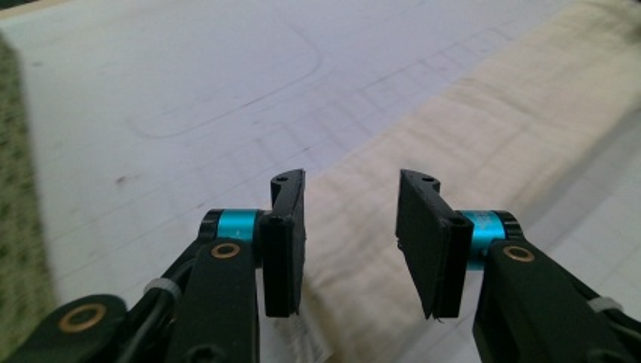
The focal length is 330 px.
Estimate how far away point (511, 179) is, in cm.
18.3
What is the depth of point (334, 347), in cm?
13.5
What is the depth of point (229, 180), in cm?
18.4
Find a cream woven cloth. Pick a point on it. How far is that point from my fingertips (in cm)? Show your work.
Where the fingertips would meet: pixel (348, 203), depth ≈ 11.4 cm
Cream woven cloth: pixel (498, 136), depth ≈ 20.1 cm
Forward = object depth − fingertip depth = 20.1 − 11.4 = 8.7 cm
Right of the fingertips ≈ 10.0 cm
Down from the fingertips ≈ -3.5 cm
Distance = √(forward² + right² + down²) = √(8.7² + 10.0² + (-3.5)²) = 13.7 cm
